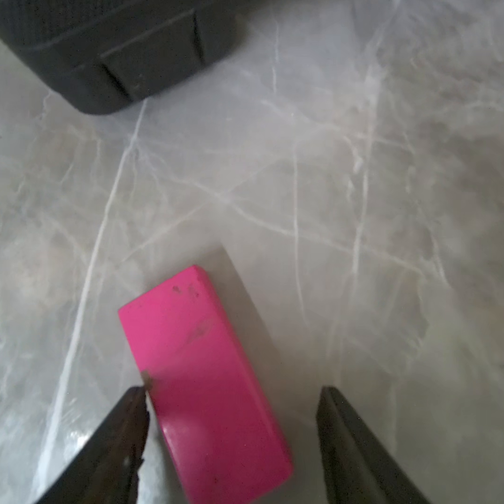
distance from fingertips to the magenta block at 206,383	13 millimeters.
